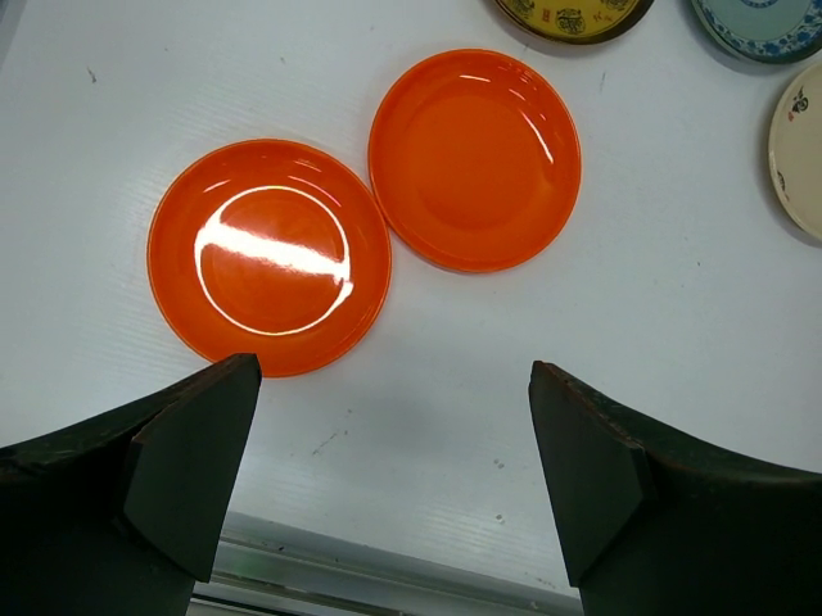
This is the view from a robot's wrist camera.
Sliding the camera sideways to centre the beige plate seen at (794, 144), which way should it move, left or right?
=> right
In normalised coordinates running from -1 at the left edge to +1 at the right edge, is the blue-grey patterned plate seen at (763, 31)'s horizontal coordinate positive or negative?
=> positive
